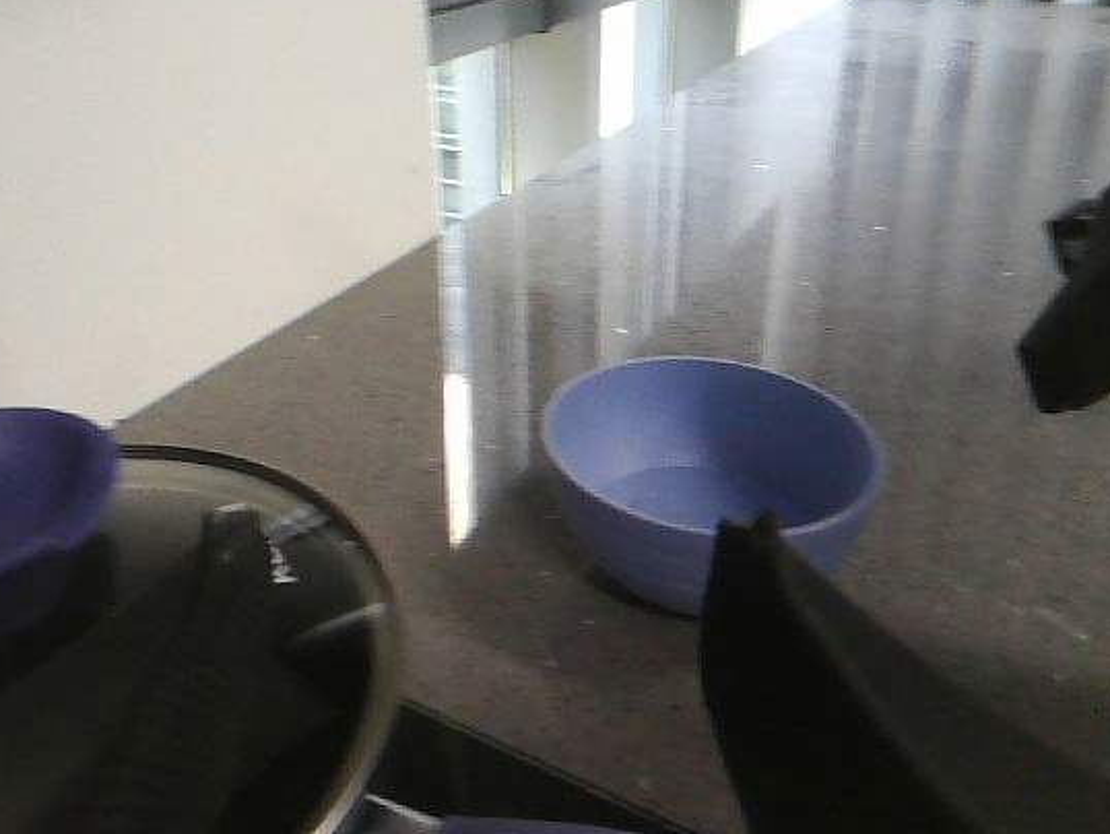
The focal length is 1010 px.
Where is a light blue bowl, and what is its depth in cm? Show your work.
Location: (667, 446)
Edge pixels: (566, 516), (866, 422)
Span in pixels = sqrt((866 - 566)^2 + (516 - 422)^2) = 314 px
Physical span: about 14.9 cm
Distance from the camera = focal length * physical span / span in pixels = 1010 * 14.9 / 314 = 47.9 cm
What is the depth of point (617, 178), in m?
1.00
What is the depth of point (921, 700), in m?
0.08
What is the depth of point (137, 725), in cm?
7.3
